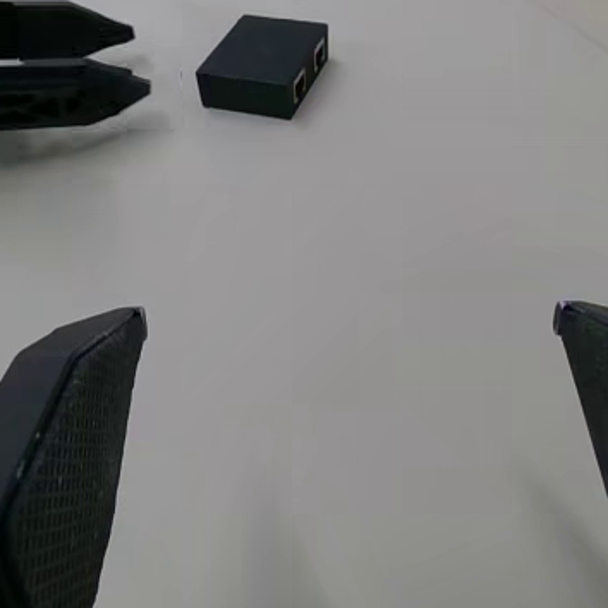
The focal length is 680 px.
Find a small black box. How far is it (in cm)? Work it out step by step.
Position in the image: (263, 69)
Edge pixels: (209, 57), (317, 73)
Apparent size = √((317 − 209)² + (73 − 57)²) = 109 px
Physical size ≈ 5.0 cm
Distance = focal length × physical size ÷ apparent size = 680 × 5.0 ÷ 109 = 31.2 cm
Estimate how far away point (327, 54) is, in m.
0.326
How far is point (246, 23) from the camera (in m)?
0.327
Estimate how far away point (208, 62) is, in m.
0.304
